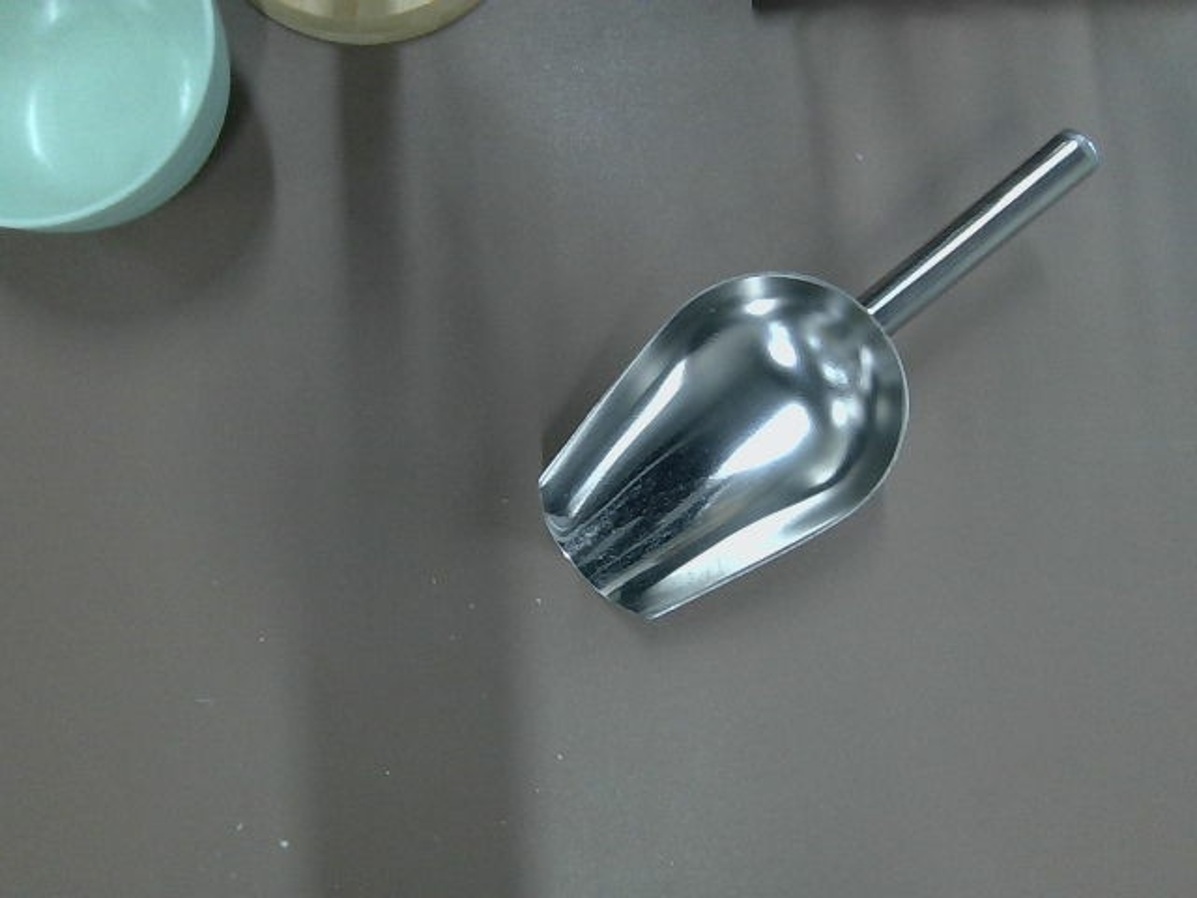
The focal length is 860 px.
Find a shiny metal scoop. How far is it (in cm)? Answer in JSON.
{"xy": [728, 449], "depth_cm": 33.3}
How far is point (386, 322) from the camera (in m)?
0.359
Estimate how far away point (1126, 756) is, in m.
0.342
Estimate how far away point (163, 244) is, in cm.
36.3
